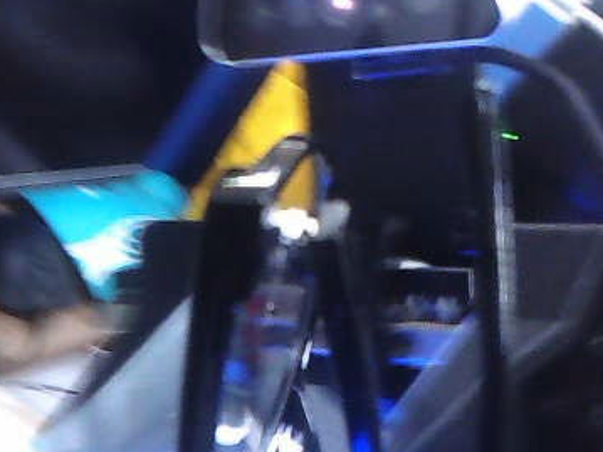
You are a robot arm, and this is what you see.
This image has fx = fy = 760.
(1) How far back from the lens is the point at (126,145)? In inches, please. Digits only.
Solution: 21.6
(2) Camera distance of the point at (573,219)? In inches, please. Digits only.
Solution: 9.2
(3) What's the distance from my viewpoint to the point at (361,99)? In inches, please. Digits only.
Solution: 7.1
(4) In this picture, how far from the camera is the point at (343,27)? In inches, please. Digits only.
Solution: 6.4
